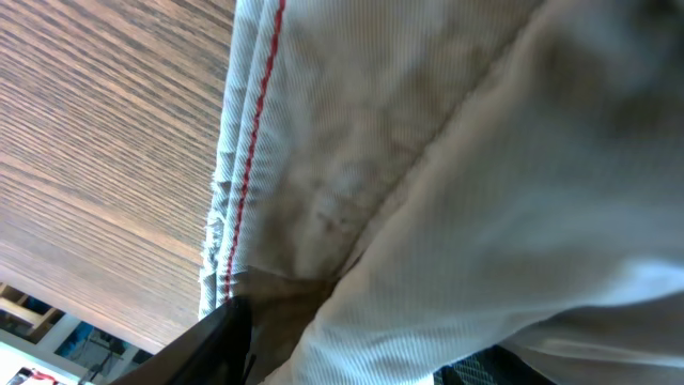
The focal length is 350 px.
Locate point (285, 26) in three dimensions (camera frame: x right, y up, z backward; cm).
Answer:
(-1.0, 3.0, -6.2)

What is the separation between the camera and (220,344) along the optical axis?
0.242 ft

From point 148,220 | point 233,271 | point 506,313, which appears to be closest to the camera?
point 506,313

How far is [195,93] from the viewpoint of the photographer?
0.268ft

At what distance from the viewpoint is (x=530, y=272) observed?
0.229ft

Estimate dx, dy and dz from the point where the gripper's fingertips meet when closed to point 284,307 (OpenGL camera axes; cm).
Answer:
(-1.5, 0.2, -0.1)

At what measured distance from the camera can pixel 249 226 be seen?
9.1 centimetres

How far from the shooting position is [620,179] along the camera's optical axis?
0.06m

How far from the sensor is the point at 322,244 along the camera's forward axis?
87 mm

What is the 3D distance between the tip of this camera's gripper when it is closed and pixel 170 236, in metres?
0.08

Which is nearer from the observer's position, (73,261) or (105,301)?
(73,261)

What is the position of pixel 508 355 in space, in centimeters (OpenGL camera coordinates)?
(3.1, -3.0, -6.4)

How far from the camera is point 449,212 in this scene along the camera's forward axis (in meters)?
0.06

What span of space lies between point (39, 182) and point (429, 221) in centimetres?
16.4

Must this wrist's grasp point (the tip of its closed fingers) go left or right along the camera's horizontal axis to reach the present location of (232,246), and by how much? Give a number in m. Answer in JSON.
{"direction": "left", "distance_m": 0.029}

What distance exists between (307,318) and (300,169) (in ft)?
0.14

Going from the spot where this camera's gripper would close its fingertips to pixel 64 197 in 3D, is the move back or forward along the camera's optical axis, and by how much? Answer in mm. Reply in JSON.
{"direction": "forward", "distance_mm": 51}

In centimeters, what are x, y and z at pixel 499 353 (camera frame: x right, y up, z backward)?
(2.9, -3.0, -6.5)

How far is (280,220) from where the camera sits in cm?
8.8

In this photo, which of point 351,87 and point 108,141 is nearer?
point 351,87

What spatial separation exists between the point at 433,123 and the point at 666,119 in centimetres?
3.4

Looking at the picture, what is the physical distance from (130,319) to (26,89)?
21.3 centimetres

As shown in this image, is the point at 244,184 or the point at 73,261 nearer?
the point at 244,184

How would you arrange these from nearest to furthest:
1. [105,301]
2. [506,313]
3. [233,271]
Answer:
[506,313]
[233,271]
[105,301]

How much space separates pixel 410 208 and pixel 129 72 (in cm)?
7.4

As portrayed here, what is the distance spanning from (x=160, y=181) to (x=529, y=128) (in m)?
0.11

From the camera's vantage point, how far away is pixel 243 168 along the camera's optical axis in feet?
0.27
